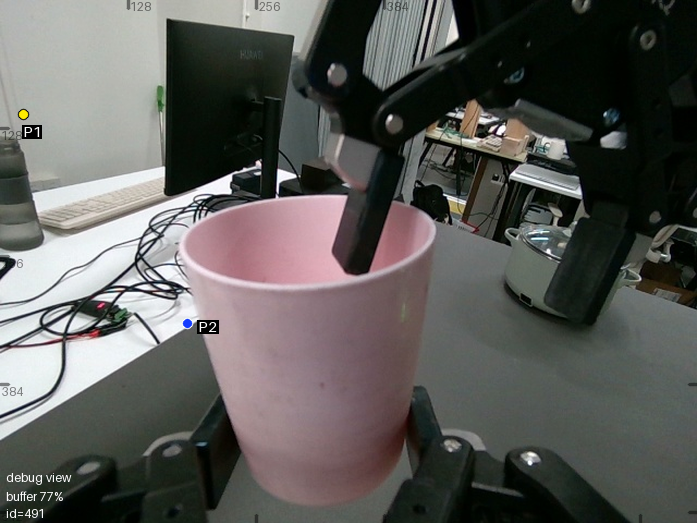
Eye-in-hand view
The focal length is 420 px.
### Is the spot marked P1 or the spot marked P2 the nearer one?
the spot marked P2

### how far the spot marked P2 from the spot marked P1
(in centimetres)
184.5 cm

